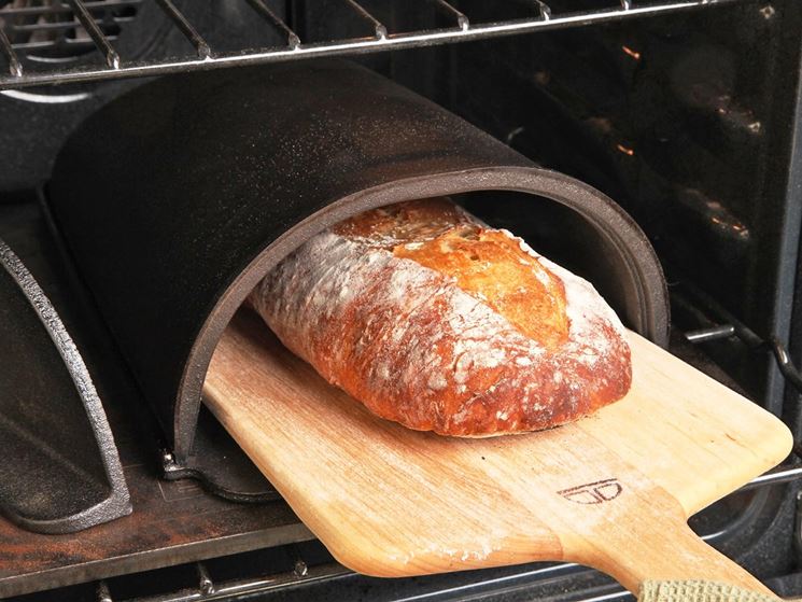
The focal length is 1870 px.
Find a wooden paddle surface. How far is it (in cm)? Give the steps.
Location: (497, 480)
Edges: (235, 437), (782, 459)
Apparent size = sqrt((782 - 235)^2 + (459 - 437)^2) = 547 px
Physical size: about 24.7 cm
Distance = focal length * physical size / apparent size = 1870 * 24.7 / 547 = 84.4 cm
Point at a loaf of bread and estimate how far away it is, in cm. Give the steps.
Location: (447, 324)
Edges: (269, 276), (628, 373)
Apparent size = sqrt((628 - 269)^2 + (373 - 276)^2) = 372 px
Physical size: about 17.2 cm
Distance = focal length * physical size / apparent size = 1870 * 17.2 / 372 = 86.5 cm
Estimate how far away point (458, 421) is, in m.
0.84
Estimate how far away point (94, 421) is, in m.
0.83
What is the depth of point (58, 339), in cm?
83.2
